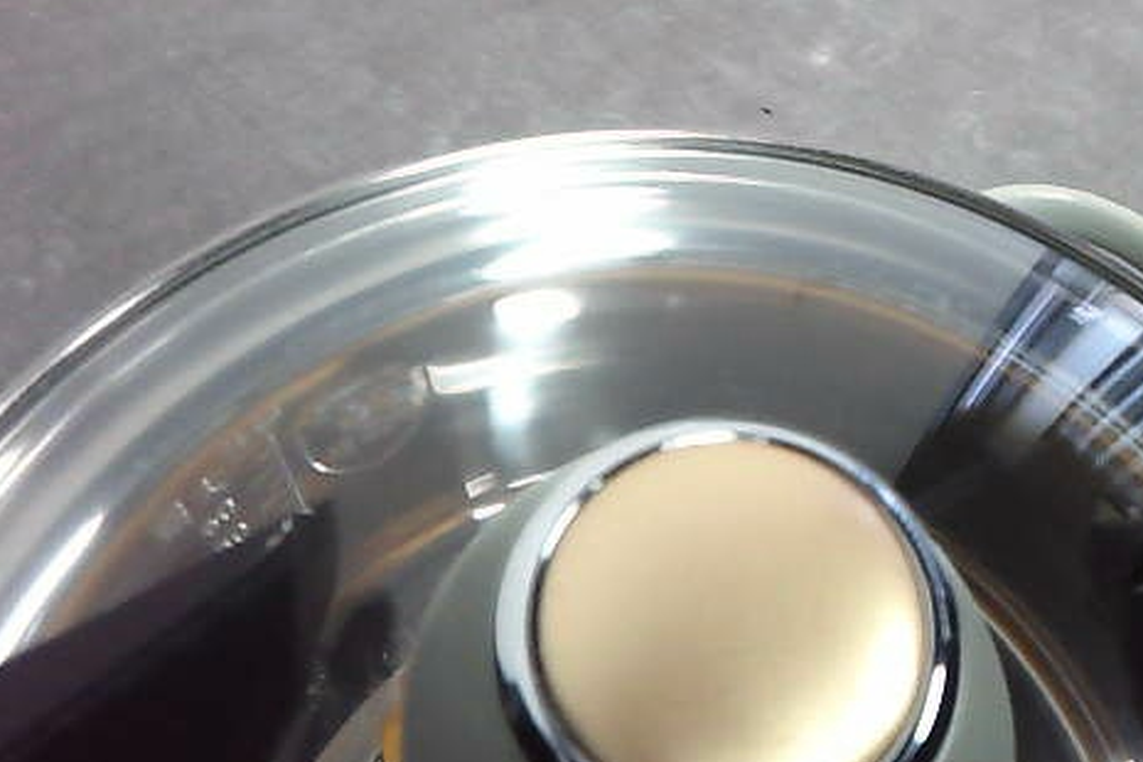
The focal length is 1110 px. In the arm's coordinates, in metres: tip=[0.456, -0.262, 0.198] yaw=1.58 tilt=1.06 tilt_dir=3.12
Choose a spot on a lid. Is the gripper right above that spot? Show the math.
Lid: at (183, 542)
Where the gripper would land: (715, 533)
Error right in the image ≈ -0.086 m
Error up in the image ≈ 0.026 m
Image right, in the arm's axes = (cos(yaw), sin(yaw)) = (cos(1.58), sin(1.58)) = (-0.009, 1.000)
Image up, in the arm's axes = (-sin(yaw), cos(yaw)) = (-1.000, -0.009)
Move = error right · image right + error up · image up = -0.086 · (-0.009, 1.000) + 0.026 · (-1.000, -0.009) = (-0.025, -0.086) m
Goal = tip + move = (0.456, -0.262) + (-0.025, -0.086) = (0.431, -0.348) m
Distance to move = √((-0.025)² + (-0.086)²) = 0.090 m
Lined up (within 0.02 m)? 0.090 ≥ 0.02, so no
